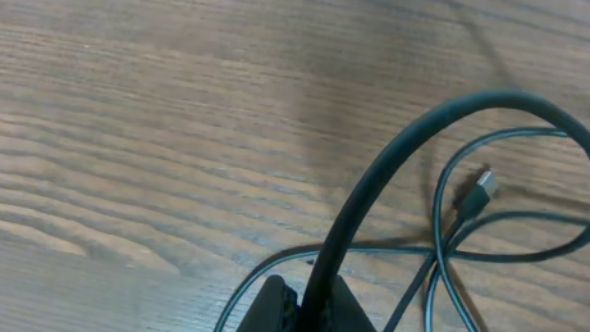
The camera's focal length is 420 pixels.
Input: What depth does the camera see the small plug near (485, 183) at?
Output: 10.2 inches.
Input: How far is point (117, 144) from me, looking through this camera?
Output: 10.7 inches.
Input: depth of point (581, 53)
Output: 10.5 inches.
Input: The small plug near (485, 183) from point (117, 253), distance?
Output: 9.2 inches.
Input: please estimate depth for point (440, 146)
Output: 10.4 inches.
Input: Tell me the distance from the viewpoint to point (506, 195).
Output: 10.1 inches.
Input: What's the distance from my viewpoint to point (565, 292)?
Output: 9.7 inches.
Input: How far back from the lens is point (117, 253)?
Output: 10.3 inches.
